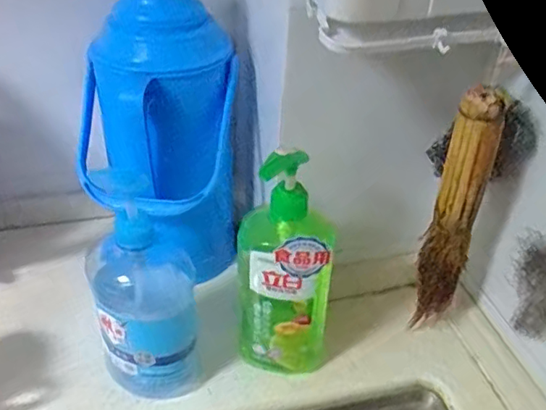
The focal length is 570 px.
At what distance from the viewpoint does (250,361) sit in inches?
24.96

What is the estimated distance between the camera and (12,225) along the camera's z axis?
2.709 feet

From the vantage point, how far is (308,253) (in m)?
0.53

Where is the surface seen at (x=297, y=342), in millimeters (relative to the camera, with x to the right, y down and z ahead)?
(25, 144, 597)

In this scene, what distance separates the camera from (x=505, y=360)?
629mm

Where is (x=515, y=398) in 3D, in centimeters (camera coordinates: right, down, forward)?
(25.7, 20.4, 60.5)

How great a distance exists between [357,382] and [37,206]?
51.5cm

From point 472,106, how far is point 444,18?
77 mm

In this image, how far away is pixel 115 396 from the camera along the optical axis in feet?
1.96

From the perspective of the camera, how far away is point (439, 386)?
0.63m

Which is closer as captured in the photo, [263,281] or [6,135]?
[263,281]

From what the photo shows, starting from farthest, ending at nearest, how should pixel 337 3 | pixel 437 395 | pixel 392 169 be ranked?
pixel 392 169 > pixel 437 395 > pixel 337 3

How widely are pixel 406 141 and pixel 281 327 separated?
0.28 m

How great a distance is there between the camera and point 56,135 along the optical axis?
809 millimetres

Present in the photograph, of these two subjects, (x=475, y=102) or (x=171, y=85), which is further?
(x=171, y=85)

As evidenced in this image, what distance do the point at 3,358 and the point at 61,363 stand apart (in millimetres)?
73

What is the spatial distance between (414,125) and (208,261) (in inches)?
12.48

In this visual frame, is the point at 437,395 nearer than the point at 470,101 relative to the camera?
No

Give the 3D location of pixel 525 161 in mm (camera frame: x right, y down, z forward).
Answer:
(249, -43, 564)

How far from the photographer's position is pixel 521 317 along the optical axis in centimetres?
48.5

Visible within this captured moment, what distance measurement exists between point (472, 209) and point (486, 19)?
0.571 feet

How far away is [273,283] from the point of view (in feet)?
1.82

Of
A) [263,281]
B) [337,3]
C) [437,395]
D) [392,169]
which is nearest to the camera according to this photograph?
[337,3]
